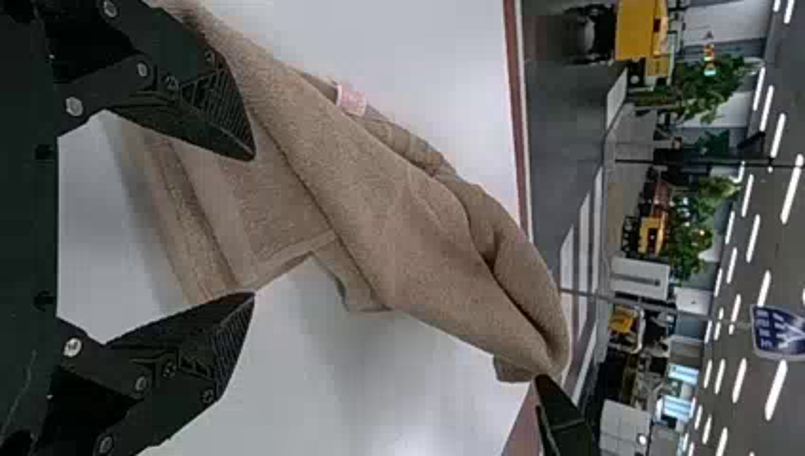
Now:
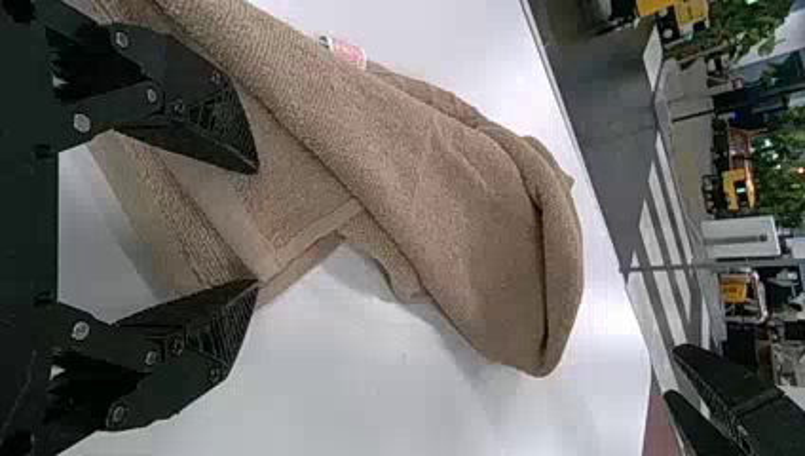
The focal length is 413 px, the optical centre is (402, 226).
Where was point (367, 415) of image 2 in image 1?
[297, 398]
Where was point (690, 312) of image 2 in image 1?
[581, 332]
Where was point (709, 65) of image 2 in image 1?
[659, 118]
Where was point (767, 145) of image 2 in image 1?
[684, 203]
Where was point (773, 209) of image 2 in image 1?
[672, 260]
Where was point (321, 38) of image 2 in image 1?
[334, 84]
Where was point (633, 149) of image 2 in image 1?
[575, 177]
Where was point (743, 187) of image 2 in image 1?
[654, 234]
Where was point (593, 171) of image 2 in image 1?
[535, 187]
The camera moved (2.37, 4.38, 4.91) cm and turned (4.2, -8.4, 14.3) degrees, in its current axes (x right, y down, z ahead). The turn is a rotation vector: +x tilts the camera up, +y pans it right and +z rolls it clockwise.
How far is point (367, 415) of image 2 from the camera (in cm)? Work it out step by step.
In image 1: (297, 398)
Lens distortion: small
Without the rotation = (297, 398) rotated by (-4.2, 8.4, -14.3) degrees = (406, 445)
Disparity in x = 406 - 367 = 39 px
Pixels from centre = 406 - 402 = 4 px
Depth = (focal length × move right - pixels from centre × move ahead) / disparity = (413 × 2.37 - 4 × 4.91) / 39 = (978.81 - 19.64) / 39 = 959.17 / 39 = 24.6 cm
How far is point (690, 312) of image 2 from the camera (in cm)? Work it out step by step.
In image 1: (581, 332)
Lens distortion: small
Without the rotation = (581, 332) rotated by (-4.2, 8.4, -14.3) degrees = (690, 314)
Disparity in y = 314 - 312 = 2 px, too small to triangulate
Depth ≈ 555.9 cm
